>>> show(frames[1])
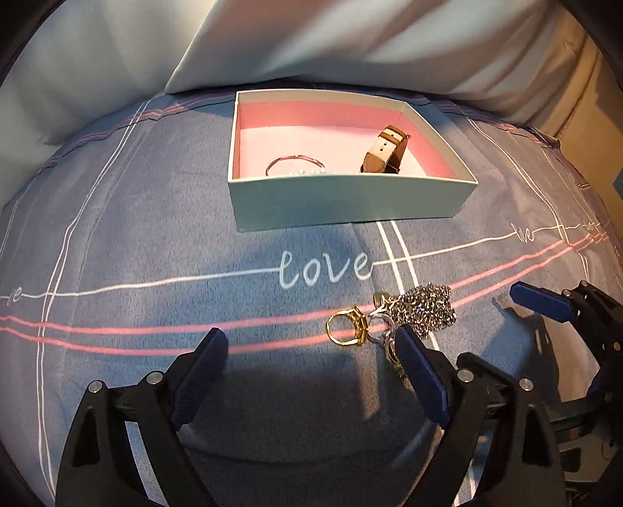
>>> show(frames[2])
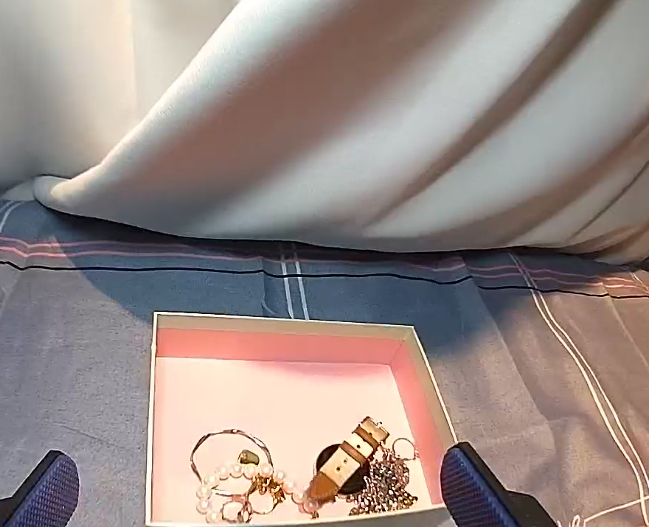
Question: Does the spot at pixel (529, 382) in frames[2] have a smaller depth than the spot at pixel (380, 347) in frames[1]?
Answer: nope

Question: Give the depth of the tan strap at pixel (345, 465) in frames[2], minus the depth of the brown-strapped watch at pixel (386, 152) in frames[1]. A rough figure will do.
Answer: 8 cm

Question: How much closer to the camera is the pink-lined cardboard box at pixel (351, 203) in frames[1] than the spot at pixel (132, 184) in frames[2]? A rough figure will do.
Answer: 13 cm

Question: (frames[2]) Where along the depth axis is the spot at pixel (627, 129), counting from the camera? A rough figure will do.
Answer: 34 cm

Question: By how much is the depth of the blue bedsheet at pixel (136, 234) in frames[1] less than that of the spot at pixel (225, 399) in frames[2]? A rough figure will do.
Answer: 16 cm

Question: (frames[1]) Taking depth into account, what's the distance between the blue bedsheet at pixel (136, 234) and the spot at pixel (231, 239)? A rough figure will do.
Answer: 8 cm

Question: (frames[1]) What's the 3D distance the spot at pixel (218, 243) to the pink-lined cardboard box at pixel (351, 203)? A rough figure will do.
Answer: 10 cm

